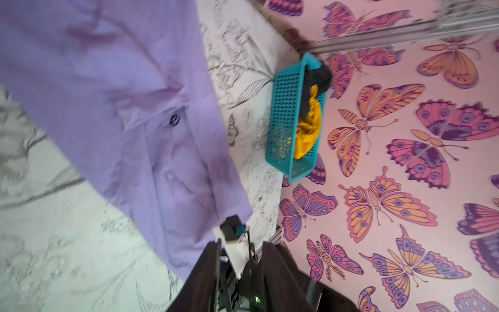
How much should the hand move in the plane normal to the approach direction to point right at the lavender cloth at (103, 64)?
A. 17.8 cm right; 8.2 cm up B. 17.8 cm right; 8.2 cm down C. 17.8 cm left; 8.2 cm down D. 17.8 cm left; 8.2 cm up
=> D.
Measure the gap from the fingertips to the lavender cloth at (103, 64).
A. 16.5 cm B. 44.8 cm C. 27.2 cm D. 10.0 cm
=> C.
